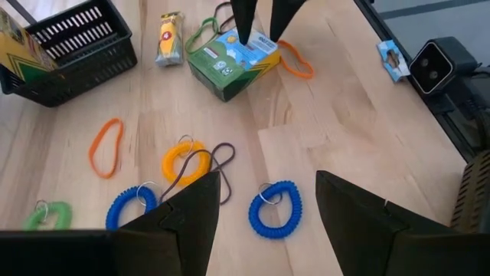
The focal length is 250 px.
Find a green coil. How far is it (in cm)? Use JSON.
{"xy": [58, 208], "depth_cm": 25.6}
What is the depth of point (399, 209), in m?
0.069
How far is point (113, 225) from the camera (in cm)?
24.1
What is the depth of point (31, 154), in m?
0.295
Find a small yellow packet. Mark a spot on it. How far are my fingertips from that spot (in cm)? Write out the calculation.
Where the fingertips would meet: at (270, 183), depth ≈ 11.0 cm
Small yellow packet: at (169, 53), depth ≈ 32.5 cm
Ahead = object depth - fingertip depth = 32.5 - 11.0 = 21.5 cm
Right of the fingertips ≈ -11.2 cm
Down from the fingertips ≈ -13.3 cm
Distance = sqrt(ahead^2 + right^2 + down^2) = sqrt(21.5^2 + (-11.2)^2 + (-13.3)^2) = 27.7 cm
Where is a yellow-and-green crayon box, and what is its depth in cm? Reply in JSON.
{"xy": [24, 57], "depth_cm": 28.4}
